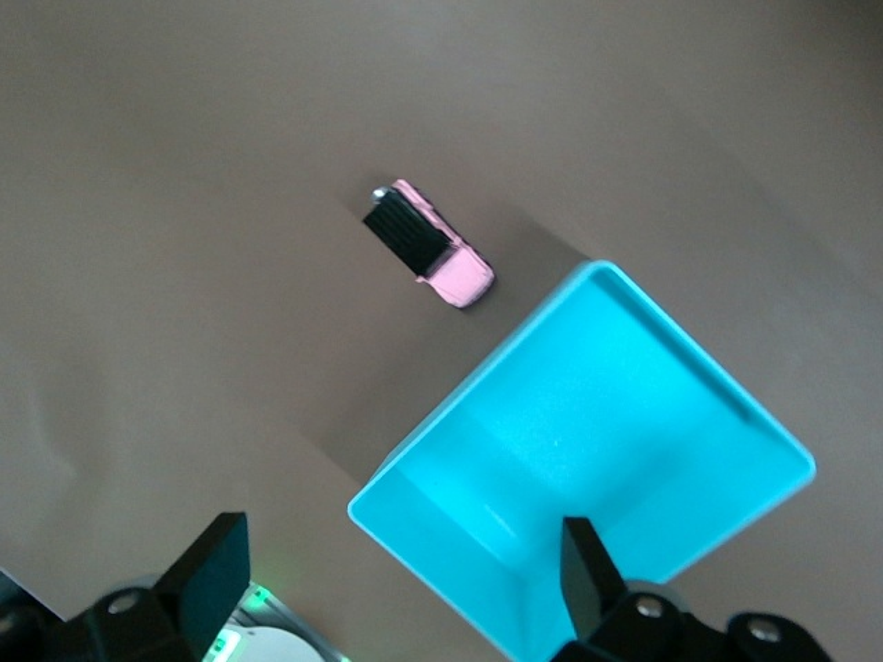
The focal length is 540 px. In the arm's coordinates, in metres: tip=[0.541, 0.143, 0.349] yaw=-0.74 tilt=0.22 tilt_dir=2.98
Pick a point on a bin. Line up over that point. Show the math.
Bin: pixel (593, 457)
Where the gripper would land: (496, 316)
Gap right in the picture ≈ 0.092 m
Gap up in the picture ≈ -0.132 m
Picture right, in the arm's axes = (cos(yaw), sin(yaw)) = (cos(-0.74), sin(-0.74)) = (0.738, -0.674)
Picture up, in the arm's axes = (-sin(yaw), cos(yaw)) = (0.674, 0.738)
Move = gap right · picture right + gap up · picture up = 0.092 · (0.738, -0.674) + (-0.132) · (0.674, 0.738) = (-0.021, -0.159) m
Goal = tip + move = (0.541, 0.143) + (-0.021, -0.159) = (0.520, -0.016) m
Length of the move = √((-0.021)² + (-0.159)²) = 0.160 m
Lined up before the move (within 0.02 m)? 0.160 ≥ 0.02, so no
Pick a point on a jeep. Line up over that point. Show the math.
Jeep: pixel (428, 262)
Where the gripper would land: (496, 316)
Gap right in the picture ≈ -0.051 m
Gap up in the picture ≈ 0.051 m
Picture right, in the arm's axes = (cos(yaw), sin(yaw)) = (cos(-0.74), sin(-0.74)) = (0.738, -0.674)
Picture up, in the arm's axes = (-sin(yaw), cos(yaw)) = (0.674, 0.738)
Move = gap right · picture right + gap up · picture up = -0.051 · (0.738, -0.674) + 0.051 · (0.674, 0.738) = (-0.003, 0.072) m
Goal = tip + move = (0.541, 0.143) + (-0.003, 0.072) = (0.538, 0.215) m
Length of the move = √((-0.003)² + 0.072²) = 0.072 m
Lined up before the move (within 0.02 m)? 0.072 ≥ 0.02, so no
